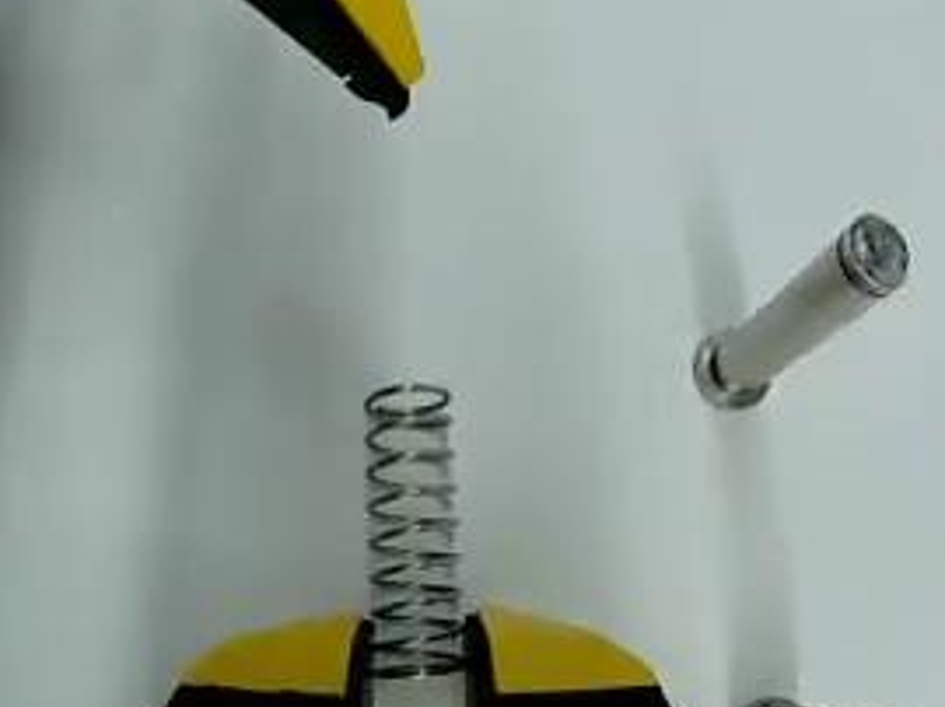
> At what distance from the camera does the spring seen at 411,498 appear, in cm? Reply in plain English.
The estimated depth of the spring seen at 411,498 from the camera is 13.0 centimeters.
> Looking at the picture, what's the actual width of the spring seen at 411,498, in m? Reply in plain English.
A gripper closing on the spring seen at 411,498 needs an opening of about 0.016 meters.
